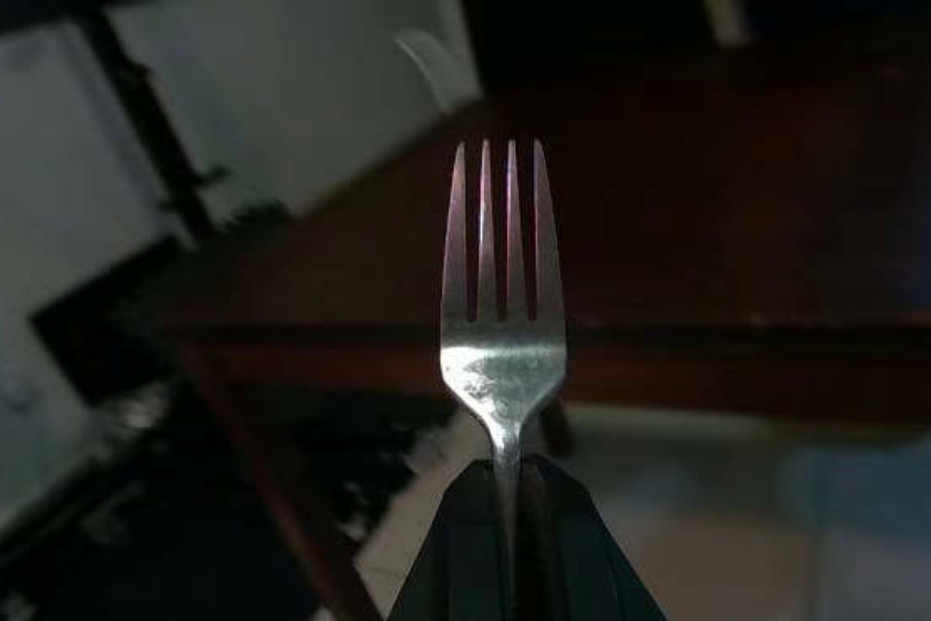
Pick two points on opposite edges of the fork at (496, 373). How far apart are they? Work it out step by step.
Physical span: about 2.1 cm
Endpoints: (442, 373), (563, 373)
Apparent span = 563 - 442 = 121 px
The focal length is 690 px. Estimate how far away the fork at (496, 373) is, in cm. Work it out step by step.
Depth = focal length * physical span / apparent span = 690 * 2.1 / 121 = 12.0 cm
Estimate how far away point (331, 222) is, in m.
0.76
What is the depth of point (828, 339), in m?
0.32
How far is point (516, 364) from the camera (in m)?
0.12
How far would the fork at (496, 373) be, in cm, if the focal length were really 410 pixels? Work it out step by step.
Depth = focal length * physical span / apparent span = 410 * 2.1 / 121 = 7.1 cm
